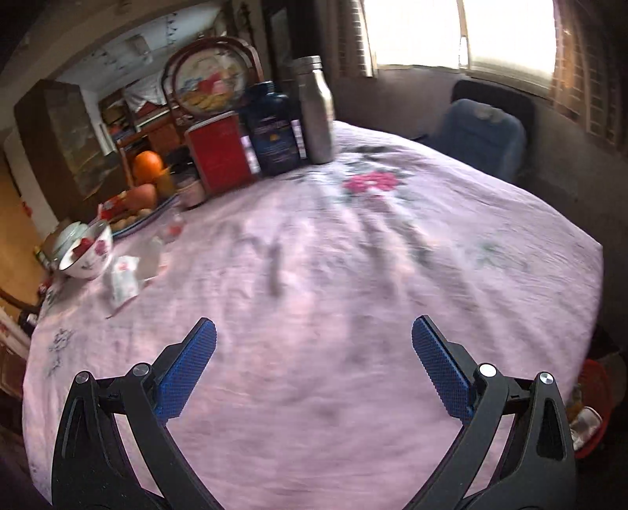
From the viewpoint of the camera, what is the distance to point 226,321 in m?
0.217

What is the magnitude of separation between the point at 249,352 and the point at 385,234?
0.600ft

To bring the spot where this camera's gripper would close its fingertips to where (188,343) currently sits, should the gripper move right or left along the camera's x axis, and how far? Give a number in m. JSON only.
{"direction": "left", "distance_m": 0.050}

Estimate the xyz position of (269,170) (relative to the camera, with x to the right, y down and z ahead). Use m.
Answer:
(-0.083, -0.153, 0.432)

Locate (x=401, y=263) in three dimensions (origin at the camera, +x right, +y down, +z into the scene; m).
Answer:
(0.084, 0.012, 0.222)

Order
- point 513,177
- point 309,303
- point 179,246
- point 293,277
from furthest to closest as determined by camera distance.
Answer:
1. point 513,177
2. point 179,246
3. point 293,277
4. point 309,303

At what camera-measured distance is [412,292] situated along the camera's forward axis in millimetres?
197

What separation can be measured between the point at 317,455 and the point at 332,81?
1912 millimetres

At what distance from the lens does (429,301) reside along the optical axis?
7.33 inches

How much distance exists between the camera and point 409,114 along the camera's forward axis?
110.6 cm

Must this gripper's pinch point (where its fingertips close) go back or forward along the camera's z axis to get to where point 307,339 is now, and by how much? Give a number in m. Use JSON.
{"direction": "forward", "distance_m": 0.059}

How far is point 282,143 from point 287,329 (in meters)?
0.333

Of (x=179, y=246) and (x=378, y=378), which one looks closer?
(x=378, y=378)

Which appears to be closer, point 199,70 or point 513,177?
point 199,70

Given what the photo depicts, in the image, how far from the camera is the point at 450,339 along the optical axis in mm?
157

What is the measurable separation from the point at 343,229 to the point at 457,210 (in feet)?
0.497

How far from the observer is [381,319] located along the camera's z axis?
187mm

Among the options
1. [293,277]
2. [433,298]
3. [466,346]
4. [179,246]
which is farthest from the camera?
[179,246]

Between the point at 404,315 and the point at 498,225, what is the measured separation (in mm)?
179

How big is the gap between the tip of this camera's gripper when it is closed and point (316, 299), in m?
0.088

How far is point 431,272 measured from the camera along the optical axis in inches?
8.11

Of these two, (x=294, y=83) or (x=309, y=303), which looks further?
(x=294, y=83)

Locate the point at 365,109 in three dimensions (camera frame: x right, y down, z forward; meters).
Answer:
(0.333, -0.929, 1.361)

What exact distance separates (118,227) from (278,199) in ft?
1.226

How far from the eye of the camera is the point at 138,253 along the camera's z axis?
1.123 ft

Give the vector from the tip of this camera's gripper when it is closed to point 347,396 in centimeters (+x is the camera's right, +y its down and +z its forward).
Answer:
(2.4, 6.8, 1.7)

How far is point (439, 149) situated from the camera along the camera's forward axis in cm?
91.6
